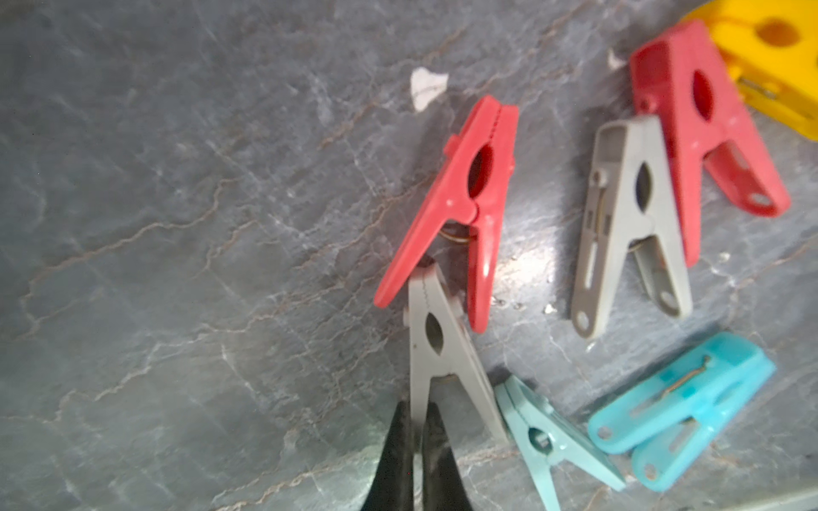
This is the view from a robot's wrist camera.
Q: If a level laser beam moves downward across the image from its top, which of the grey clothespin near (632, 219) or the red clothespin near (680, 78) does it cross first?
A: The red clothespin
Q: If this image were a map with north pointing up, which of the teal clothespin near (671, 414) or the grey clothespin near (632, 219) would lie further north?
A: The grey clothespin
Q: If the red clothespin near (680, 78) were knocked straight sideways toward the farther of the photo's left and right edges, which edge would it head for, right or left?
A: Left
Q: Could the gripper sweep through the whole right half of the photo and hit the grey clothespin near (632, 219)?
A: Yes
Q: Printing this photo line by line beginning at the top, would the teal clothespin near (671, 414) start printing earlier than the red clothespin near (680, 78)?
A: No
